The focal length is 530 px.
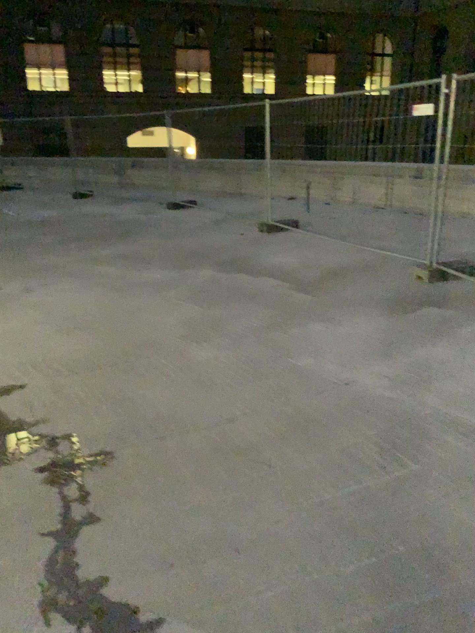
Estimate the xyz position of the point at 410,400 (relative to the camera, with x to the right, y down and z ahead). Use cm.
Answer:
(102, 53, 308)

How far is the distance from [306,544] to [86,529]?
86 cm

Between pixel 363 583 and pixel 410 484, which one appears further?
pixel 410 484

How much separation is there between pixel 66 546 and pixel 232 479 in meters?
0.74

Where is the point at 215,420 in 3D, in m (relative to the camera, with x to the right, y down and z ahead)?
(-0.12, 0.61, 2.88)

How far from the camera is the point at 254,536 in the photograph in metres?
2.02

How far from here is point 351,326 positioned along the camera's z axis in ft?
14.2

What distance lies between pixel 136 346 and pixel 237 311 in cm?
110

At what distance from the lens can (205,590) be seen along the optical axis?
1.78m

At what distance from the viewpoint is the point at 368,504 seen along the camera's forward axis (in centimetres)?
219

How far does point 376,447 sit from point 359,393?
610 mm

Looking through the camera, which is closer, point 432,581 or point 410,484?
point 432,581

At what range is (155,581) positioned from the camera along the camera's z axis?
1825 millimetres

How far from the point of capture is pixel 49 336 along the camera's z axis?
13.7 feet

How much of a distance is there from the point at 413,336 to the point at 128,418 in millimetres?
2317

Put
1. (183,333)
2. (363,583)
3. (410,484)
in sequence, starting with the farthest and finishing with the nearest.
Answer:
(183,333) → (410,484) → (363,583)

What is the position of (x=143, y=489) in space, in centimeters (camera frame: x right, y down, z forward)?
(-41, 79, 231)

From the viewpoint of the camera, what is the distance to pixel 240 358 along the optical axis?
12.1 ft

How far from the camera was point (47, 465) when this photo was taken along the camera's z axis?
249cm

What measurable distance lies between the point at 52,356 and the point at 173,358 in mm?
888

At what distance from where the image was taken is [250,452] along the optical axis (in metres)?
2.58

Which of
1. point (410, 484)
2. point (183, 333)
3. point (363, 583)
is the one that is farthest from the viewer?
point (183, 333)
